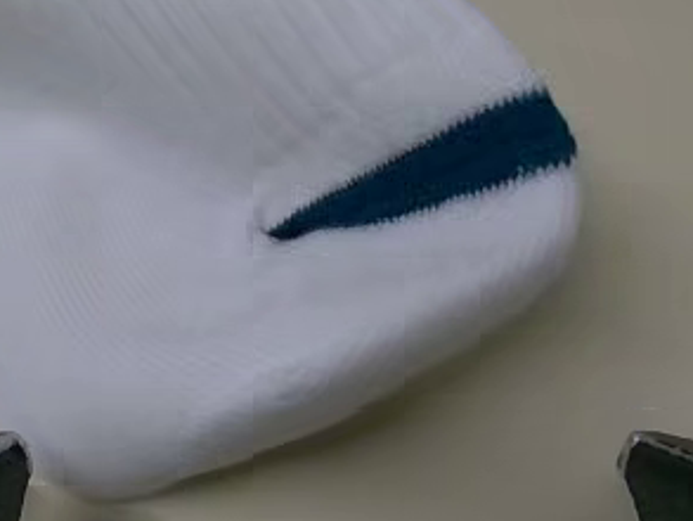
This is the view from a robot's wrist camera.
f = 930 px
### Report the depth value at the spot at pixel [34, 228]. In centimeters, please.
11.9 cm

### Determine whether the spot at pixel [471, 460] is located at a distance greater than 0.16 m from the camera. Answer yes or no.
no

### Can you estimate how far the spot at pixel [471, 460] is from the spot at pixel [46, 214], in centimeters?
6.3 cm

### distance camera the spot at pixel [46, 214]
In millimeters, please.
120 mm

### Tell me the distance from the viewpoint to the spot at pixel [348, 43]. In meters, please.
0.109 m

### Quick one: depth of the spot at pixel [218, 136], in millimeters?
117 mm

